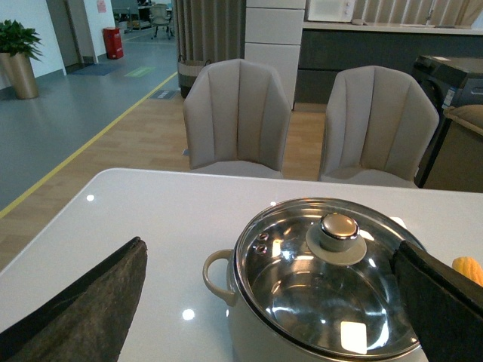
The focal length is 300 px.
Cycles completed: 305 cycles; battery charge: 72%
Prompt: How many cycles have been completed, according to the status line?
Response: 305 cycles

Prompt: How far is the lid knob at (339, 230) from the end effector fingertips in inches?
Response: 9.7 inches in a straight line.

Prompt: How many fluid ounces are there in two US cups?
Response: 16 fluid ounces

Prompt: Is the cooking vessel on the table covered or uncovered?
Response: Covered

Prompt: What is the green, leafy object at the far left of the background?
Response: A potted plant

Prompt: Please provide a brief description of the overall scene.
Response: A pot with a shiny metal lid rests on a white table, with dark gripper fingers visible at the left and right edges of the view. Two upholstered chairs stand on the far side of the table. Behind them is an indoor space with wood-look and grey flooring, cabinets and a potted plant.

